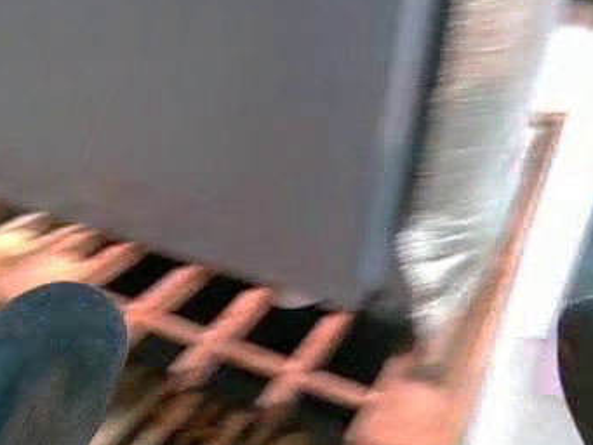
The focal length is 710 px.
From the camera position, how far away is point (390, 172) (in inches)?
13.34

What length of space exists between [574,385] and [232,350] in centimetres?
27.5

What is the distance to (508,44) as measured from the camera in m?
0.333

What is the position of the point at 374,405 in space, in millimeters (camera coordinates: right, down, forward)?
(37, 86, 327)

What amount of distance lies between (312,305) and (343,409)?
0.066 metres

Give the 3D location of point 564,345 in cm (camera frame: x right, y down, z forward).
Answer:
(3.9, 1.8, 10.1)

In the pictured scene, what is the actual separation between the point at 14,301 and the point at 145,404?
1.644 ft

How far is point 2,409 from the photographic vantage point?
0.065m

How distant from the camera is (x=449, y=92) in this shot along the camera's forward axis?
1.033ft

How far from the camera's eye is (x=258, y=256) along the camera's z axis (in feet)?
1.302

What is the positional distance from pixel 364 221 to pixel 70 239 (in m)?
0.188

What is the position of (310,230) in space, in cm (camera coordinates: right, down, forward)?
(0.8, 0.5, 37.3)

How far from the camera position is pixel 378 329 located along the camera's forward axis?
15.14 inches

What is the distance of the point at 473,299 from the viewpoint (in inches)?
16.44

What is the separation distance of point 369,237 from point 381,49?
0.096 m

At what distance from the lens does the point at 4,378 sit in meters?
0.068

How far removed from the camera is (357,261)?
0.369m

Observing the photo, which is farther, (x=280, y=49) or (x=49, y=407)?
(x=280, y=49)

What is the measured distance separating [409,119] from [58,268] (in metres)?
0.215
